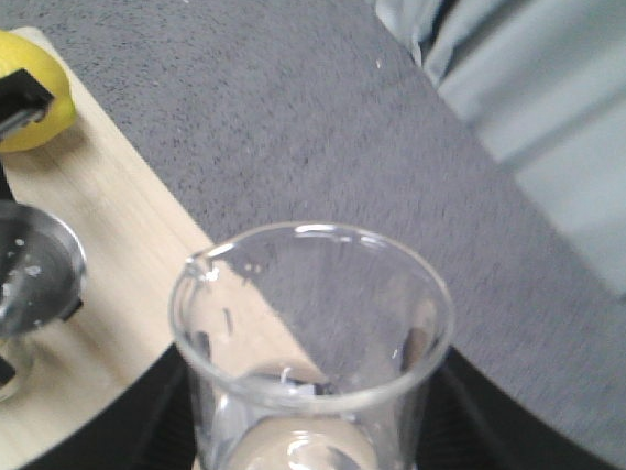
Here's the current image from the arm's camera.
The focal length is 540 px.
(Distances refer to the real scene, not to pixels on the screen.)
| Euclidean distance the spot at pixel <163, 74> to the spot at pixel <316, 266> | 13.4 inches |
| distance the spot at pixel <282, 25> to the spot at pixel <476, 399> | 18.4 inches |
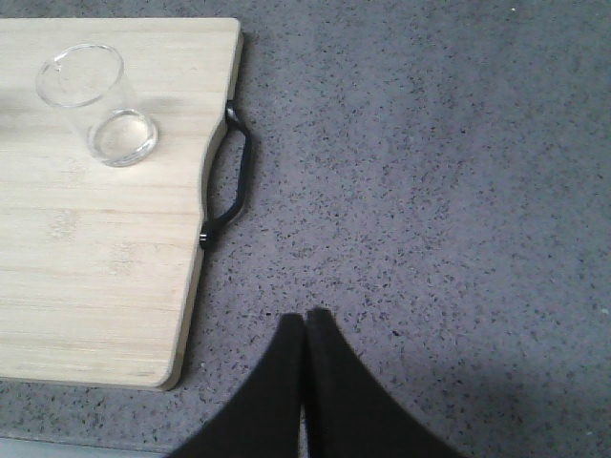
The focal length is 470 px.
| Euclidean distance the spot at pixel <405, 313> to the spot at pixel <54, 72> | 9.6 inches |
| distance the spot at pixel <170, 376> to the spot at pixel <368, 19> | 12.1 inches |
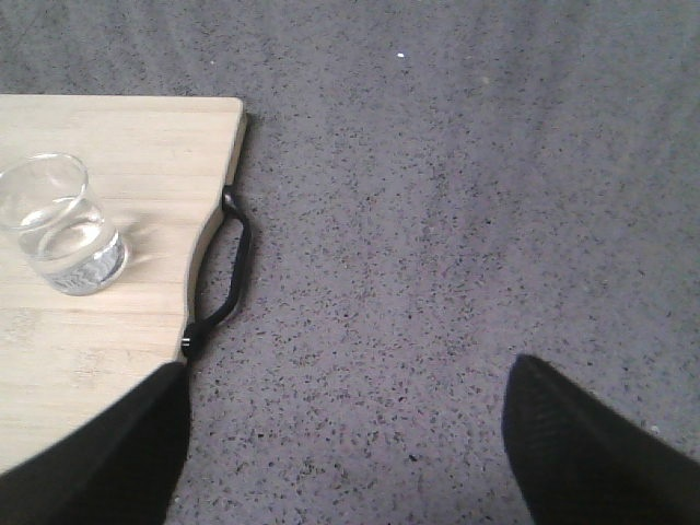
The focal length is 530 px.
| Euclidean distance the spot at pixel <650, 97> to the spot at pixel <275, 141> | 10.9 inches |
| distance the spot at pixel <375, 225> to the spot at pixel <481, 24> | 9.4 inches |
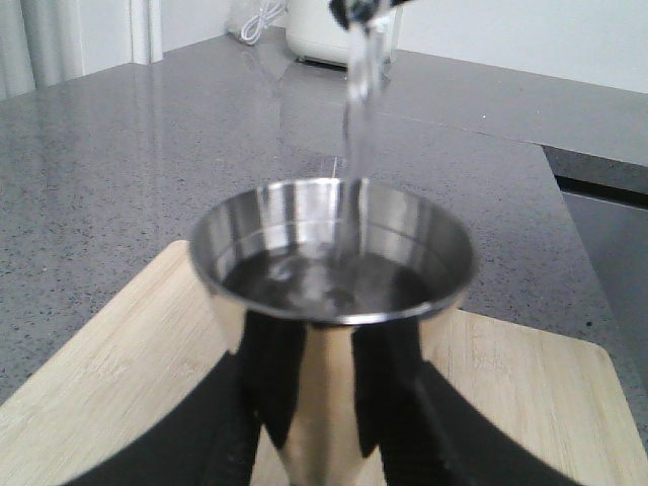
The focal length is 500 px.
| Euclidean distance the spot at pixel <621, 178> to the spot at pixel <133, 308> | 27.2 inches |
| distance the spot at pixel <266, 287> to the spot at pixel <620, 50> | 51.5 inches |
